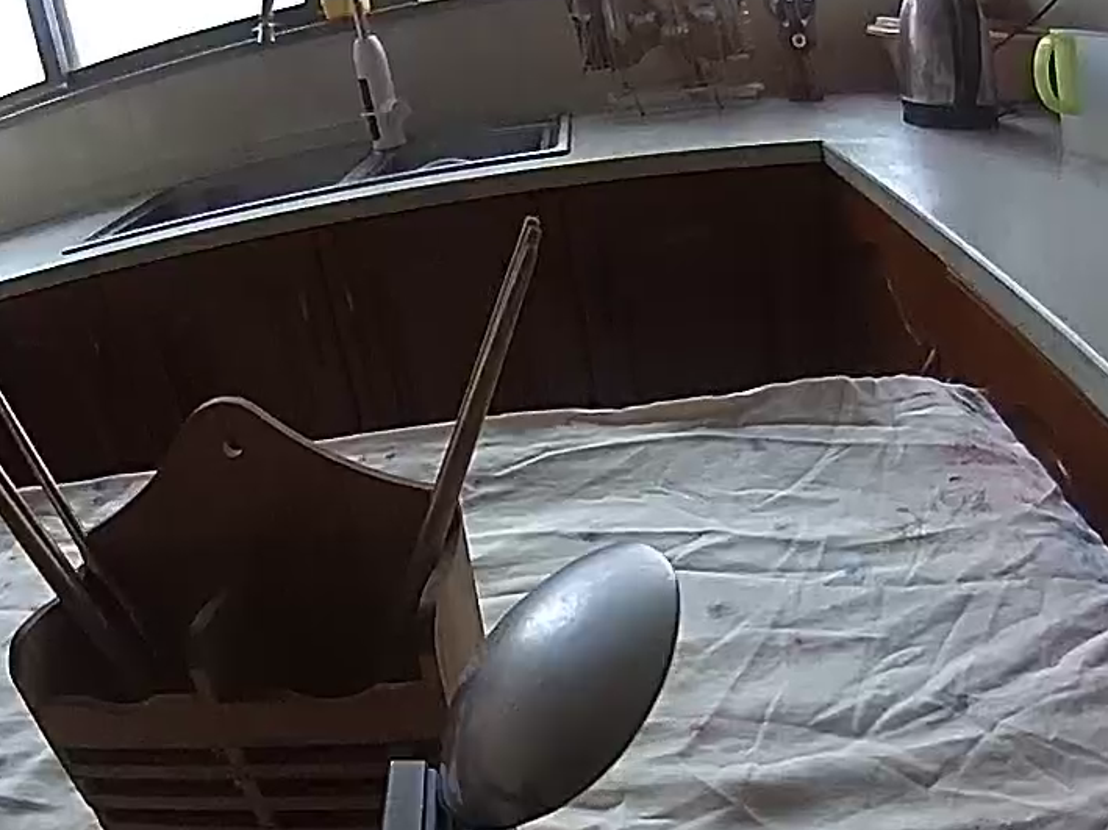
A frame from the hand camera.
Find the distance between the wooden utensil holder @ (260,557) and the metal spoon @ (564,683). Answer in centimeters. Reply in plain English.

The vector from the wooden utensil holder @ (260,557) to the metal spoon @ (564,683) has a length of 23.9 centimeters.

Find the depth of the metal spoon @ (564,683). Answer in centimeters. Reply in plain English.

The metal spoon @ (564,683) sits 10.1 centimeters from the camera.

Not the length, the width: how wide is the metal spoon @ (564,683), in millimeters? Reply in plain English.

A grasp on the metal spoon @ (564,683) requires a jaw opening of about 19 millimeters.

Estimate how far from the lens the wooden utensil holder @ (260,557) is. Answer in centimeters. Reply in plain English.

Seen from the camera, the wooden utensil holder @ (260,557) lies at a depth of 32.8 centimeters.

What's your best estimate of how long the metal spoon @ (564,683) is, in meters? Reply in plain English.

Lengthwise, the metal spoon @ (564,683) comes in at around 0.037 meters.

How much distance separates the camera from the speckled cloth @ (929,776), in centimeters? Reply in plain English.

Relative to the camera, the speckled cloth @ (929,776) sits at a depth of 33.5 centimeters.

